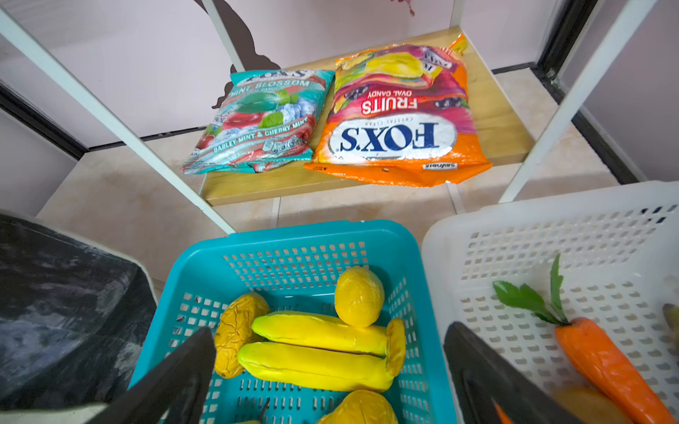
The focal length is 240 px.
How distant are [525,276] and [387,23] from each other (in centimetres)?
45.7

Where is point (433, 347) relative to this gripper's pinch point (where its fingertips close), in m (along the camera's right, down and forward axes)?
(0.075, 0.048, 0.076)

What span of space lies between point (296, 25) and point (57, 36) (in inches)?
19.28

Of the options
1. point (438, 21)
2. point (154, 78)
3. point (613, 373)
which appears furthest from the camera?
point (154, 78)

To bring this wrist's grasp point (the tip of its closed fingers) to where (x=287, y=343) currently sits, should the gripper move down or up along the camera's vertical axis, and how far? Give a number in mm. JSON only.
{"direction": "down", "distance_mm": 94}

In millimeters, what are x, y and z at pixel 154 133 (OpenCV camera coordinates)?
(-492, -177, 667)

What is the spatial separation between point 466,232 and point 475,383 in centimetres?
16.4

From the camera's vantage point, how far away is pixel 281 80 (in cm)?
25.0

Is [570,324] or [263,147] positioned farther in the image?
[570,324]

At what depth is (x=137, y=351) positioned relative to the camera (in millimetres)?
308

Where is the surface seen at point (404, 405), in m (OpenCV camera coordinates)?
(0.069, 0.176, 0.219)

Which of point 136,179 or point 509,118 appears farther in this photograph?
point 136,179

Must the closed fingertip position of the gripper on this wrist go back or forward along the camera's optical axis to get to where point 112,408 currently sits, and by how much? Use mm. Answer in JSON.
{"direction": "back", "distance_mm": 35}

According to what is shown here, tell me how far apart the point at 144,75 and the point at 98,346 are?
1.740ft

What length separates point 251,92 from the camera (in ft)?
0.814

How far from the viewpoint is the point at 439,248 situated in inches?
8.59

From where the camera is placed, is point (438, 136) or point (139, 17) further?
point (139, 17)

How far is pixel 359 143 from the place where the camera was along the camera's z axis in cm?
19.1

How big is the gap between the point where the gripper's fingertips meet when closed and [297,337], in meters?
0.187

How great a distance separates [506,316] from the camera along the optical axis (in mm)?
255

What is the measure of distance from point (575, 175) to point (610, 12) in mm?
272

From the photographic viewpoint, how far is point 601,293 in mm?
247

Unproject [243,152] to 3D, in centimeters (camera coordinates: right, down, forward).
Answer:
(-7.5, -4.0, 20.7)

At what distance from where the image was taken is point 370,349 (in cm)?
23.9

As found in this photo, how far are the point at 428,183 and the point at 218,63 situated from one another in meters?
0.547

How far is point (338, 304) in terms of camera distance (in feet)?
0.814

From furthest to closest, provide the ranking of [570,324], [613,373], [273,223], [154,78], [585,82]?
1. [154,78]
2. [273,223]
3. [570,324]
4. [613,373]
5. [585,82]
